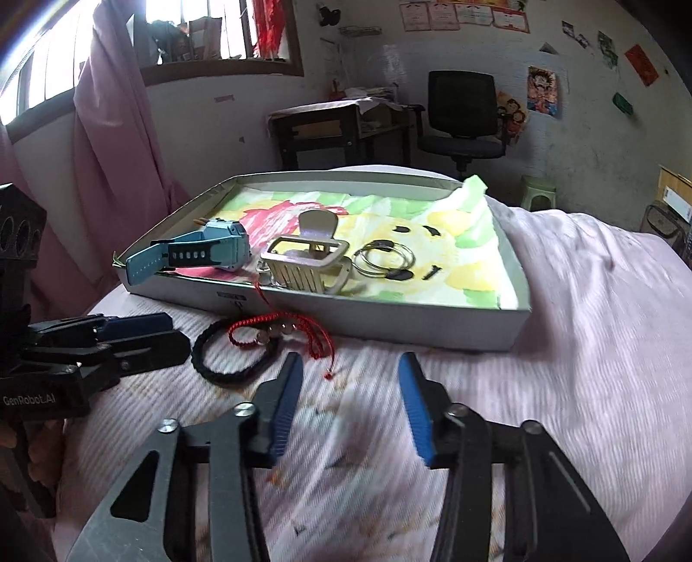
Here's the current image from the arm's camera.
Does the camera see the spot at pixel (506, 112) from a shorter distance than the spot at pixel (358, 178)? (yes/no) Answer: No
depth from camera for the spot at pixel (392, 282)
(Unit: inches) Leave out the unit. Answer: 7.7
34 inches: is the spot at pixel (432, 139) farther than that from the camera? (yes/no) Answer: Yes
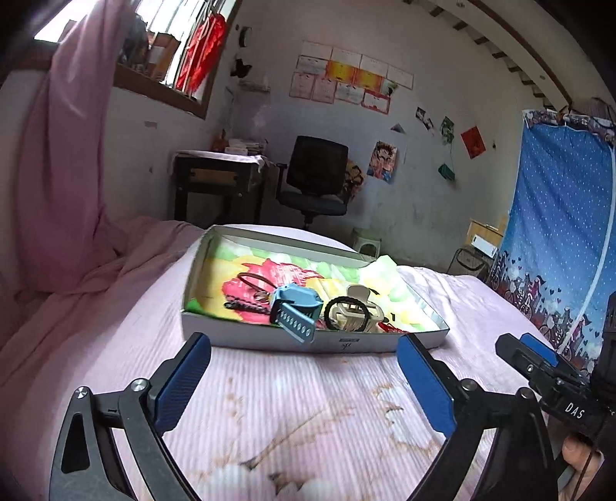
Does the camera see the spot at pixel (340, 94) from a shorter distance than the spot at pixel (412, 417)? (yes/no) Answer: No
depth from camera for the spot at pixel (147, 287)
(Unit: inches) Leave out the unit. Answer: 17.6
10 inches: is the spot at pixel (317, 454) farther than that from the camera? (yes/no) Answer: No
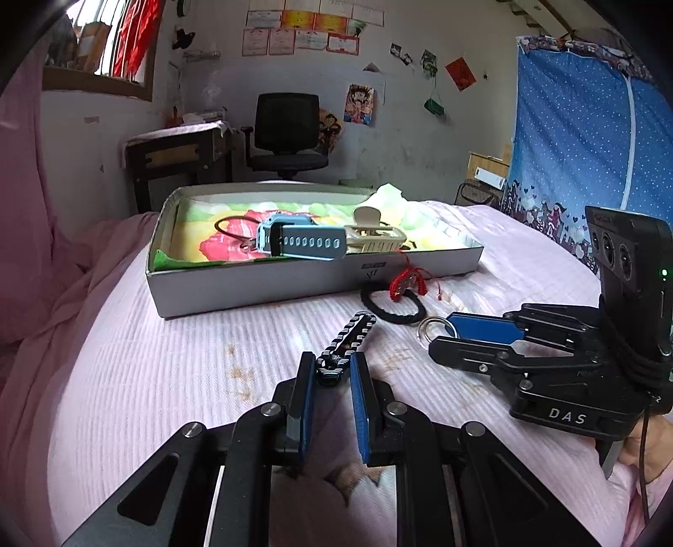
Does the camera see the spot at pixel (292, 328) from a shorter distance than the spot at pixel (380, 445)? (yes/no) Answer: No
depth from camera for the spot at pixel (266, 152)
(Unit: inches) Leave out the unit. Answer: 65.8
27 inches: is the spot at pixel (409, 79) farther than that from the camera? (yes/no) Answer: Yes
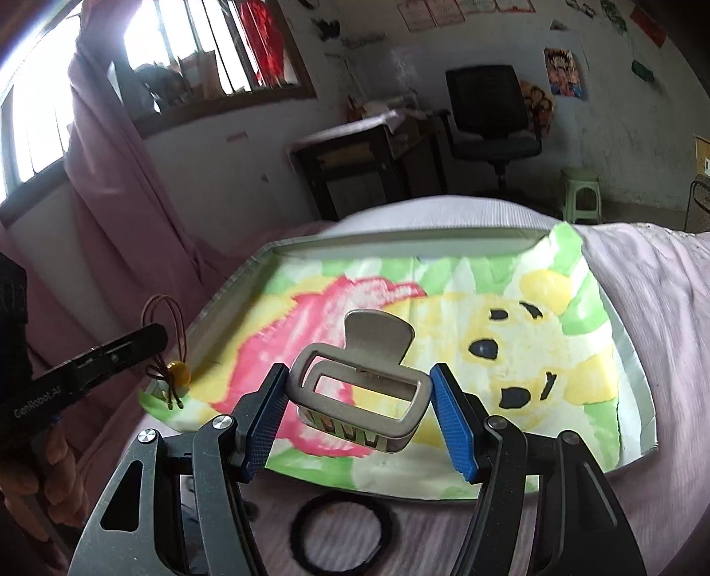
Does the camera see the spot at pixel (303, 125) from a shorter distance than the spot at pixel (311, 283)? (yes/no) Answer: No
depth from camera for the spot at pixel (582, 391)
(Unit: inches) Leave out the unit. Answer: 4.7
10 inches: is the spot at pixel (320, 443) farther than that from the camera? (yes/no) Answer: No
